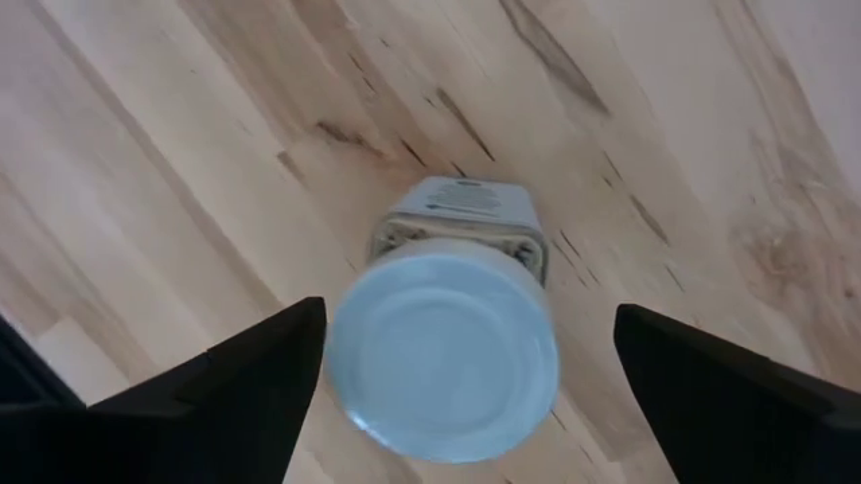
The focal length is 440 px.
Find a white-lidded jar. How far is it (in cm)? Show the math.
Pixel: (444, 346)
Endpoints: (334, 319), (550, 319)
Apparent size = 550 - 334 = 216 px
True size ≈ 4.0 cm
Distance from the camera = focal length · true size / apparent size = 440 · 4.0 / 216 = 8.1 cm
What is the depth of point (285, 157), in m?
0.19
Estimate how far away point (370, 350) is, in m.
0.08
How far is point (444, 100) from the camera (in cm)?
17.2
